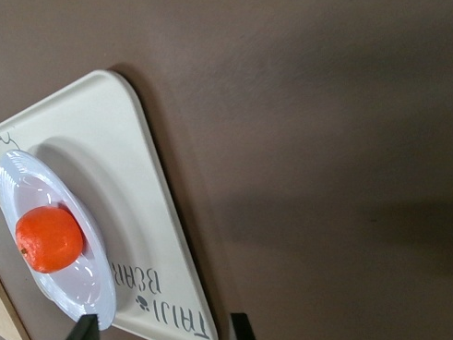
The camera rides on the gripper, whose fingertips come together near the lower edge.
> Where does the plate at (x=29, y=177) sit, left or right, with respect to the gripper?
Left.
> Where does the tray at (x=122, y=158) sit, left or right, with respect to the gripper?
Left.
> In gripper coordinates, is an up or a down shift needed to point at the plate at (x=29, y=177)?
Up.
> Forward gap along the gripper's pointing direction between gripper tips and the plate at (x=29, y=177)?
26 centimetres.
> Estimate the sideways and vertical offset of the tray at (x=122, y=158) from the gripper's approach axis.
4 centimetres to the left and 8 centimetres up.
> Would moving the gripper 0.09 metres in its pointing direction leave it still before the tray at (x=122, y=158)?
Yes.
